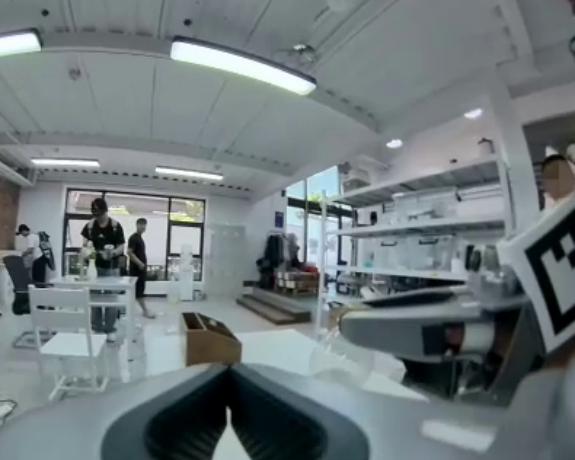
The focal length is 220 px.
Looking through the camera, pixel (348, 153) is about 326 cm away.
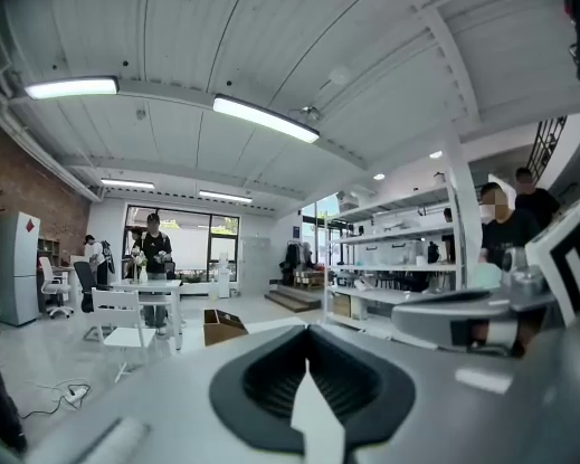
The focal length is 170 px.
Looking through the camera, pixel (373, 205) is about 208 cm away.
